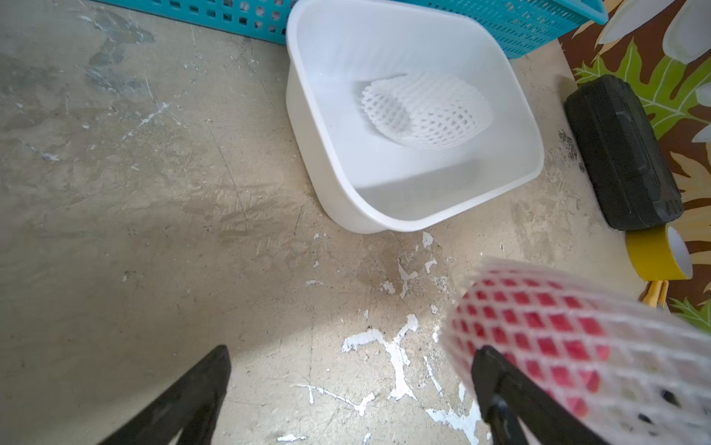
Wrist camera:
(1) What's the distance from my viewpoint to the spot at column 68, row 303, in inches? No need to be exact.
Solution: Somewhere near 5 inches.
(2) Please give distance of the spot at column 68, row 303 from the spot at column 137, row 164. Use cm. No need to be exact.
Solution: About 8 centimetres.
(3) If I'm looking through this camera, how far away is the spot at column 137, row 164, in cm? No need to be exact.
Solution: That's 15 centimetres.
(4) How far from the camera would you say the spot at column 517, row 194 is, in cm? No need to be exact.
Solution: I'd estimate 33 centimetres.
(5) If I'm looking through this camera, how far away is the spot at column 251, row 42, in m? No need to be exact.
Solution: Somewhere near 0.21 metres.
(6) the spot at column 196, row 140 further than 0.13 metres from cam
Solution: Yes.
